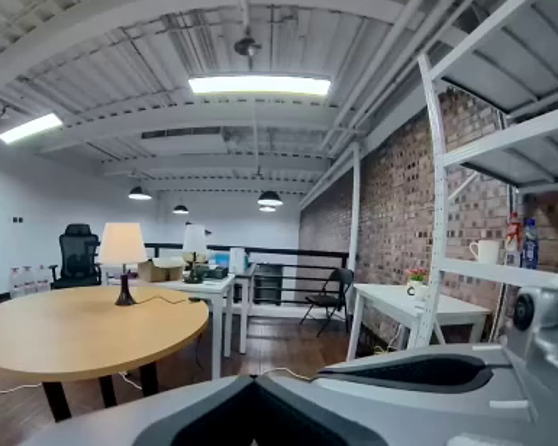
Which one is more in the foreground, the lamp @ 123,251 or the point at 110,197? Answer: the lamp @ 123,251
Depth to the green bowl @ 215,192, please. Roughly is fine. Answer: No green bowl in view, so I can't say.
